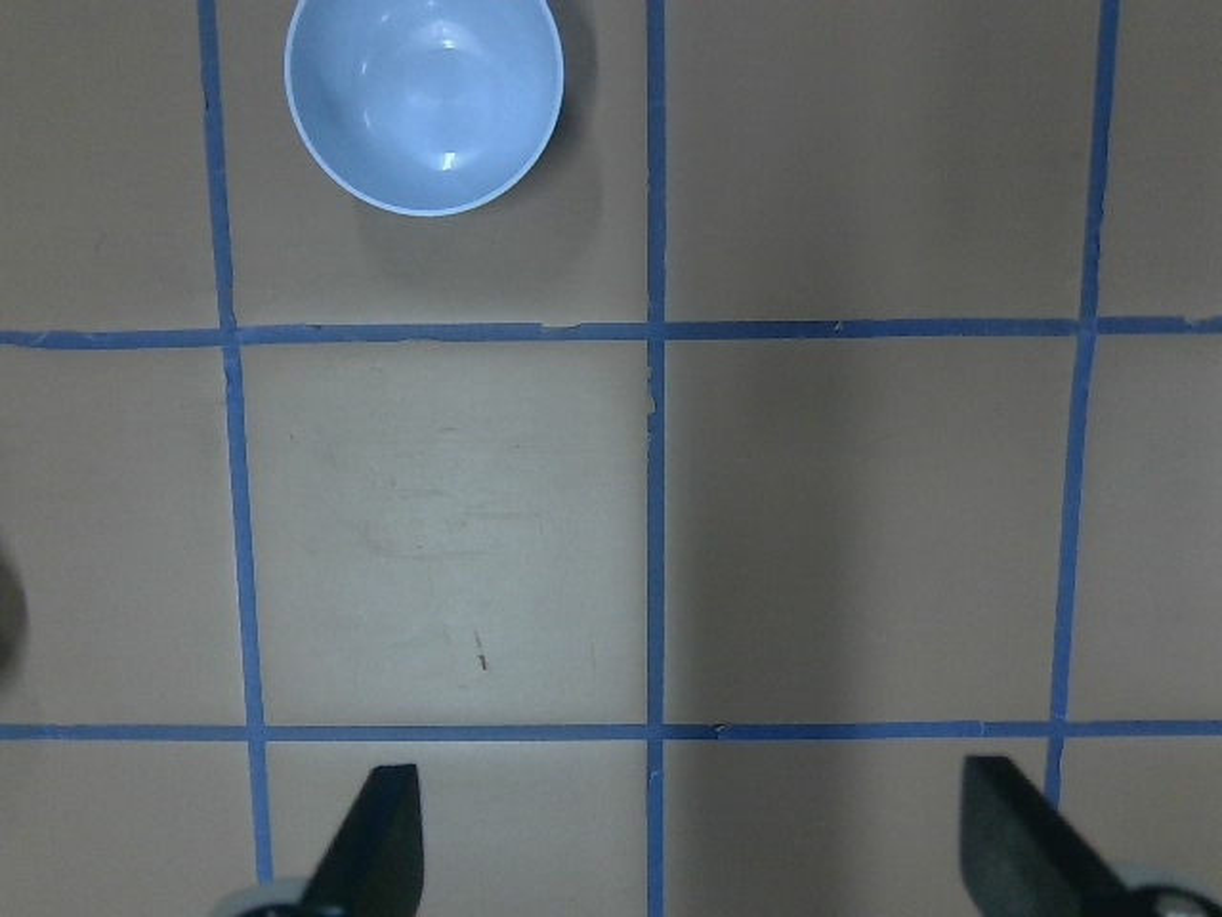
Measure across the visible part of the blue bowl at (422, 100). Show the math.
Real size ≈ 13.0 cm
Edge pixels: (291, 107), (558, 107)
Size in pixels = 558 − 291 = 267 px
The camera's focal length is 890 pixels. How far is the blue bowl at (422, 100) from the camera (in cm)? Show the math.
Distance = focal length × real size / size in pixels = 890 × 13.0 / 267 = 43.3 cm
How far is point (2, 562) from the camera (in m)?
0.524
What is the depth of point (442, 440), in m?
0.511
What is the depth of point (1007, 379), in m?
0.502
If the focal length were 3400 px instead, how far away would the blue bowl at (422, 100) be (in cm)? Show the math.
Distance = focal length × real size / size in pixels = 3400 × 13.0 / 267 = 165.5 cm
